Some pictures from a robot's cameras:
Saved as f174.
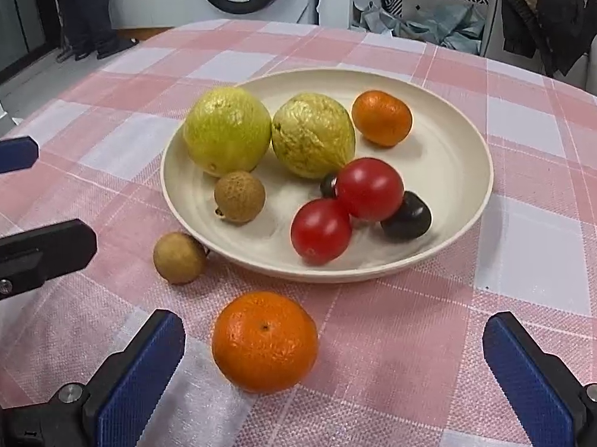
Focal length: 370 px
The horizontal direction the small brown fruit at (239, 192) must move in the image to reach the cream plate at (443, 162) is right.
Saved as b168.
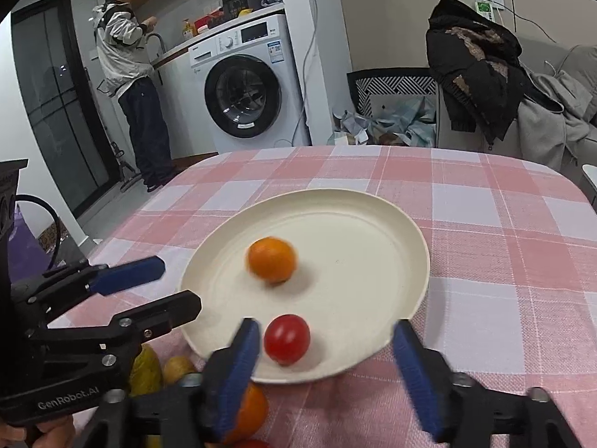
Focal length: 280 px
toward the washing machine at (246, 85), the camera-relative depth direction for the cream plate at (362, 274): farther
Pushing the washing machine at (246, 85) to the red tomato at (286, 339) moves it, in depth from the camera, closer
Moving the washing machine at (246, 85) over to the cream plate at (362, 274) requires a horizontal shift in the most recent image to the right.
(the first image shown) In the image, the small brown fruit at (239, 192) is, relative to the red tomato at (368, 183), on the left.
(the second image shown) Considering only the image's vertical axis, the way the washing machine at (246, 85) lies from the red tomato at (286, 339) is up.
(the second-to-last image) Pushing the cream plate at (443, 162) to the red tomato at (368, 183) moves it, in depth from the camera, closer
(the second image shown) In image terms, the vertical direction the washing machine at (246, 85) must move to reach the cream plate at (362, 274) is down.
